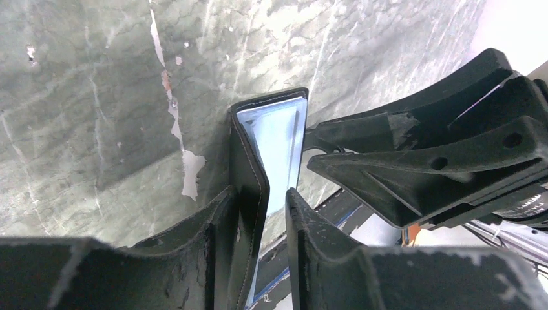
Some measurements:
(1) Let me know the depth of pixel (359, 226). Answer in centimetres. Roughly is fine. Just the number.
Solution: 47
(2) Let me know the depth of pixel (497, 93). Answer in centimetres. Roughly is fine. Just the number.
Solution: 16
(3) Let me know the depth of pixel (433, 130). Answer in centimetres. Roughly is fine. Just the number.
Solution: 19
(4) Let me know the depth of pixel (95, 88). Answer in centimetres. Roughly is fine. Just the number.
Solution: 12
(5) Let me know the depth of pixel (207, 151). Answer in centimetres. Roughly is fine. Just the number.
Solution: 18
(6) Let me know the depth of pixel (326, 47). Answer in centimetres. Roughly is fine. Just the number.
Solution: 22
